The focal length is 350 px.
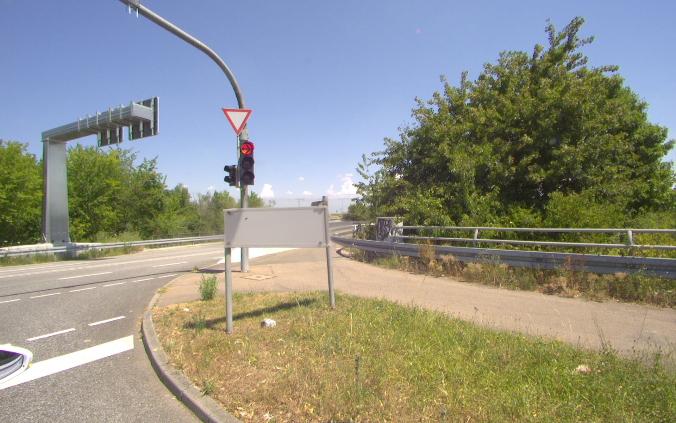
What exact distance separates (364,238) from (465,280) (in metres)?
6.50

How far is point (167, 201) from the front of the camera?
1364 inches

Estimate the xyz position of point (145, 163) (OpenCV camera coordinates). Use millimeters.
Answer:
(-19230, -5260, 34542)

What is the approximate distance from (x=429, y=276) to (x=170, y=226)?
31.6 meters

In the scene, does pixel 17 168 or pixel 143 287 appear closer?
pixel 143 287

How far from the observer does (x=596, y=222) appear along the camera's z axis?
7152 mm

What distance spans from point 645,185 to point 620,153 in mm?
2200

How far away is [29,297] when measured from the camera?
7215 millimetres

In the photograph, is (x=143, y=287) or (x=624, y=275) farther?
(x=143, y=287)

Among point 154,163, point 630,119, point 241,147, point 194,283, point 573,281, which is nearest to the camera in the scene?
point 573,281

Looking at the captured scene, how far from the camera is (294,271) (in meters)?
9.33

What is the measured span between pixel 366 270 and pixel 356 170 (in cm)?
1091

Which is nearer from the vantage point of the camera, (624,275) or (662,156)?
(624,275)

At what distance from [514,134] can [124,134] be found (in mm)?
20965

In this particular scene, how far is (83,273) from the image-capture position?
11519 mm

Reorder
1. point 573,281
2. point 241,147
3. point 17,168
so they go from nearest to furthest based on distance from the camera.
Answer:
1. point 573,281
2. point 241,147
3. point 17,168

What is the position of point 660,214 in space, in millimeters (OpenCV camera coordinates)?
(8308, -86, 8921)

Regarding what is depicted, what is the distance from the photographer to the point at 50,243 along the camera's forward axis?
22446 mm

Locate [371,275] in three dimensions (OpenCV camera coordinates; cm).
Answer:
(81, 132, 834)

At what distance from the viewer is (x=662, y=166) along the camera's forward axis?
33.5 ft

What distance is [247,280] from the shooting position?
8.42 metres

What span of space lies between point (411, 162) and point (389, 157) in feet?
2.76

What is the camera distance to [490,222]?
782 cm
